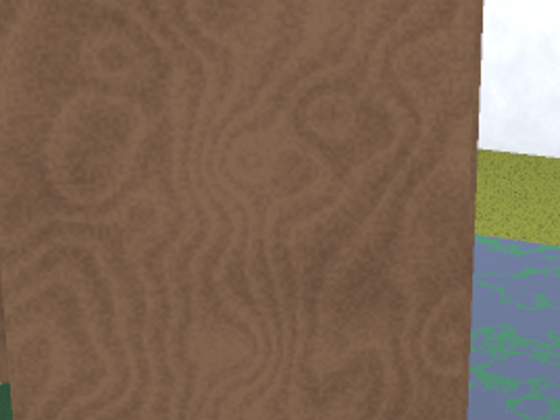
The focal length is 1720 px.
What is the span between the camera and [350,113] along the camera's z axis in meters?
0.683

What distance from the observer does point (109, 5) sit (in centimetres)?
66.2

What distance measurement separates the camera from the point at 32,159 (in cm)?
68.1

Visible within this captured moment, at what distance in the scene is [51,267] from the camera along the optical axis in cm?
69.8

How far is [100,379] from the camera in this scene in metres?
0.716

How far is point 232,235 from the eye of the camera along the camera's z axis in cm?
69.8

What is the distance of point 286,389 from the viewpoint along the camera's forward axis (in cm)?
72.4

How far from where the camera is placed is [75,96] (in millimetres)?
674
